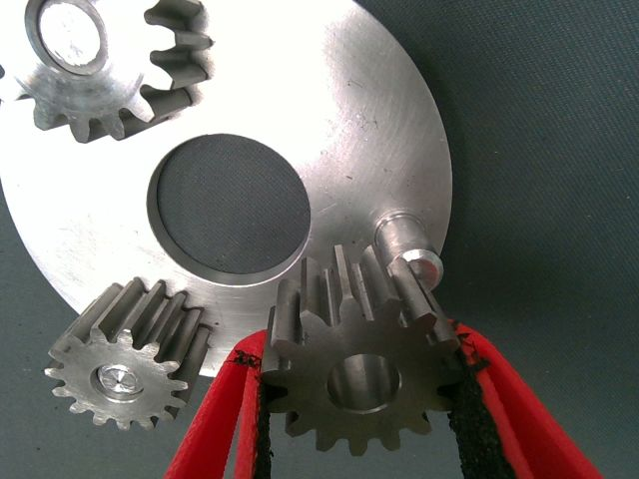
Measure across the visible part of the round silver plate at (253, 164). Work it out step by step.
True size ≈ 13.6 cm
Endpoints: (43, 273), (422, 77)
Size in pixels = √((422 − 43)² + (273 − 77)²) = 427 px
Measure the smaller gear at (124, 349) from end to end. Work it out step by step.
True size ≈ 4.1 cm
Endpoints: (85, 310), (182, 407)
Size in pixels = √((182 − 85)² + (407 − 310)²) = 137 px
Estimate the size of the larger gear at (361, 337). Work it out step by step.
True size ≈ 4.2 cm
Endpoints: (361, 258), (361, 453)
Size in pixels = 453 − 258 = 195 px
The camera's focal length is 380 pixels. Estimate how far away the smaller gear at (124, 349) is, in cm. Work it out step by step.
Depth = focal length × true size / size in pixels = 380 × 4.1 / 137 = 11.4 cm
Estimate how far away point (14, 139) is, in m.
0.109
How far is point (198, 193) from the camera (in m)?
0.124
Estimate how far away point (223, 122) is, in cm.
10.8
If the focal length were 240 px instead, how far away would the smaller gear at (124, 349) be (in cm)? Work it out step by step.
Depth = focal length × true size / size in pixels = 240 × 4.1 / 137 = 7.2 cm
